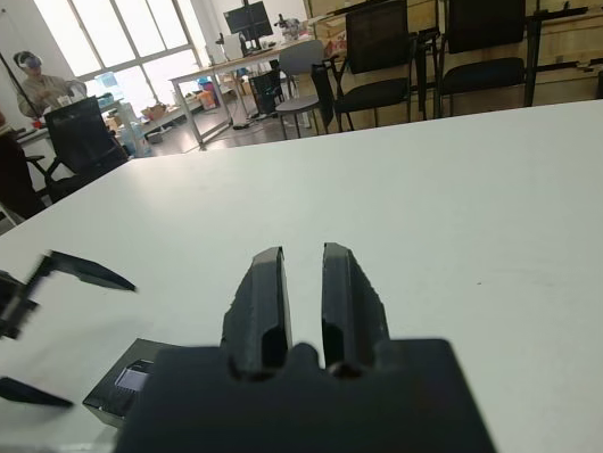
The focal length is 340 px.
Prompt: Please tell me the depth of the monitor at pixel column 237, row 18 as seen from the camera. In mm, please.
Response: 3450 millimetres.

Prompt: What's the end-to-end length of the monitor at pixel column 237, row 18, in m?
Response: 0.414 metres.

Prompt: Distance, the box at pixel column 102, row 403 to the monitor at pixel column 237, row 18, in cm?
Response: 422.2 centimetres.

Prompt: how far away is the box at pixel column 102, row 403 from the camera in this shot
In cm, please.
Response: 22.2 centimetres.

